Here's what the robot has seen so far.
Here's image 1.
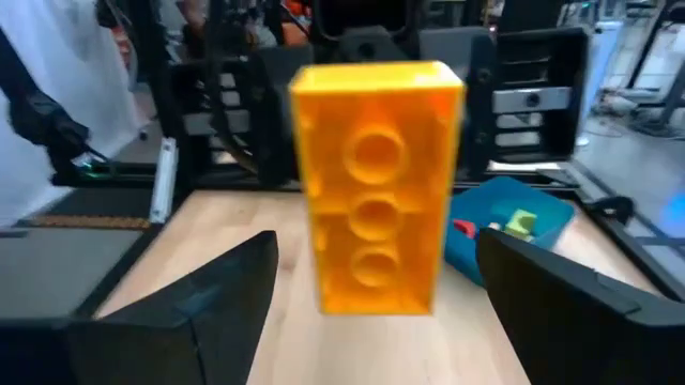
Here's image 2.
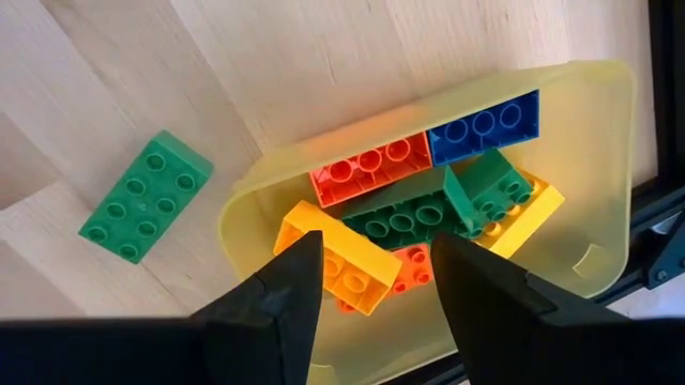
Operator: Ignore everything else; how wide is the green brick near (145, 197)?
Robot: 0.032 metres.
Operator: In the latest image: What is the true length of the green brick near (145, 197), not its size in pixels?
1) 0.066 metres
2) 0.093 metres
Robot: 1
